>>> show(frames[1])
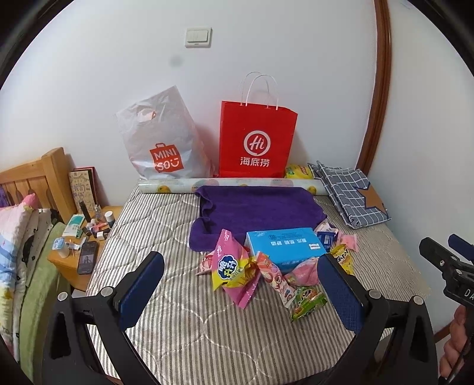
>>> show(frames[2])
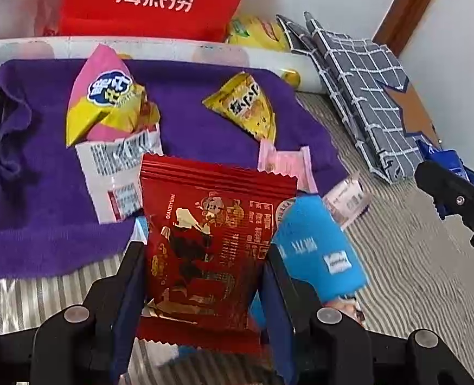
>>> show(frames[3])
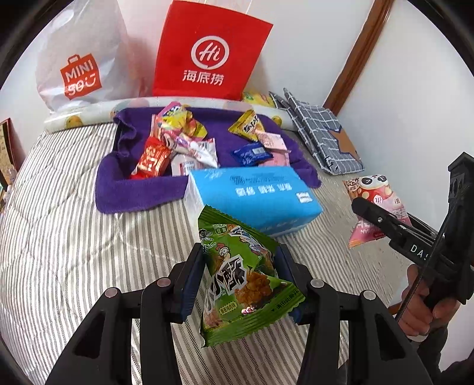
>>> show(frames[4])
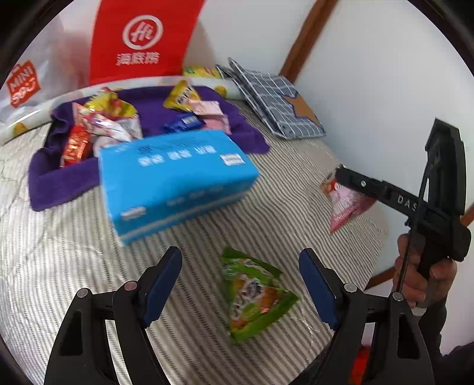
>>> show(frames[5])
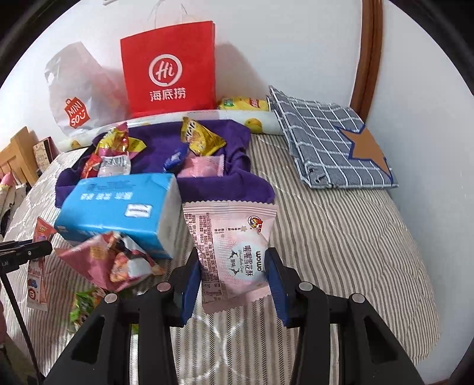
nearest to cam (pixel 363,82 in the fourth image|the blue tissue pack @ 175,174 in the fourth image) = the blue tissue pack @ 175,174 in the fourth image
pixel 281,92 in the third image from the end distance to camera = 57.6 cm
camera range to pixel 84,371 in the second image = 6.1 cm
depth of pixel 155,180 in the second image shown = 10.6 cm
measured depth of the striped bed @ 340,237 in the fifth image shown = 21.5 cm
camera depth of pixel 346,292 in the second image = 22.4 cm
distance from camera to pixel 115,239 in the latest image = 12.9 cm
